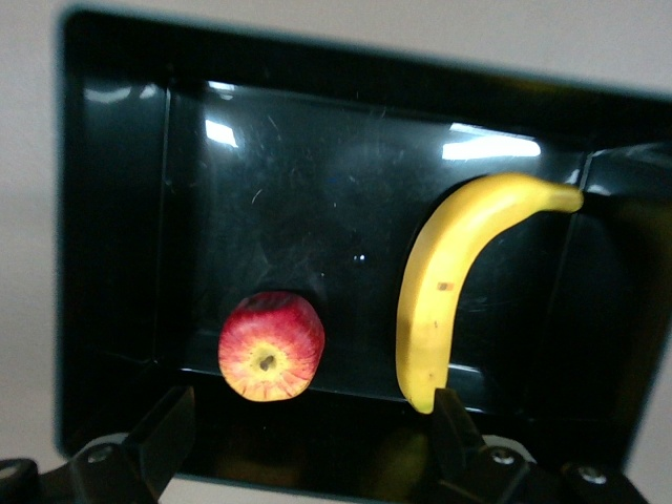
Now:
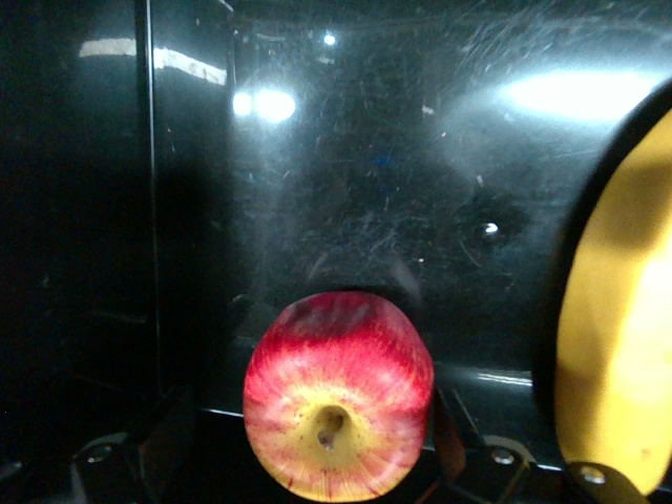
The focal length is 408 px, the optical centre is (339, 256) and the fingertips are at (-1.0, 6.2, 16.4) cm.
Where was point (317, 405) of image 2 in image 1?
[260, 347]
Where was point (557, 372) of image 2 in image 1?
[394, 339]
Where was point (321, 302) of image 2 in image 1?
[264, 296]
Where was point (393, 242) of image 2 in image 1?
[306, 263]
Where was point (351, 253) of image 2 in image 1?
[282, 269]
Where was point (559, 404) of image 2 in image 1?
[396, 358]
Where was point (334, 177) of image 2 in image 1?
[273, 225]
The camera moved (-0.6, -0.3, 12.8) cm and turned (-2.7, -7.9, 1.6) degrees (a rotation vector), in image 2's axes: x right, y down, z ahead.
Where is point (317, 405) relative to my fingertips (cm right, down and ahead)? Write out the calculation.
Same point in image 1: (260, 347)
Lens distortion: small
Corrected for the turn = (260, 347) rotated by (2.7, 7.9, -1.6) degrees = (320, 327)
Shift in y = 327 − 405 = -78 px
Pixels from centre = 327 − 256 = 71 px
Depth = (focal length × move down − pixels from centre × move ahead) / shift = (408 × (-0.3) − 71 × 12.8) / (-78) = (-122.4 − 908.8) / (-78) = -1031.2 / (-78) = 13.2 cm
Right of the camera = (x − centre x) × depth / focal length = (317 − 339) × 13.2 / 408 = -0.7 cm
Down from the camera = (y − centre y) × depth / focal length = (405 − 256) × 13.2 / 408 = 4.8 cm
From the fingertips = (right, down, depth) − fingertips = (-0.7, 4.8, 13.2) − (-1.0, 6.2, 16.4) = (0.3, -1.4, -3.2) cm
Between the fingers? maybe
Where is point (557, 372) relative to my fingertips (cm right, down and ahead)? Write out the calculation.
Same point in image 1: (394, 339)
Lens distortion: small
Corrected for the turn = (394, 339) rotated by (2.7, 7.9, -1.6) degrees = (454, 319)
Shift in x = 454 − 557 = -103 px
Pixels from centre = 454 − 339 = 115 px
Depth = (focal length × move right − pixels from centre × move ahead) / shift = (408 × (-0.6) − 115 × 12.8) / (-103) = (-244.8 − 1472) / (-103) = -1716.8 / (-103) = 16.7 cm
Right of the camera = (x − centre x) × depth / focal length = (557 − 339) × 16.7 / 408 = 8.9 cm
Down from the camera = (y − centre y) × depth / focal length = (372 − 256) × 16.7 / 408 = 4.7 cm
From the fingertips = (right, down, depth) − fingertips = (8.9, 4.7, 16.7) − (-1.0, 6.2, 16.4) = (9.9, -1.5, 0.3) cm
Between the fingers? no
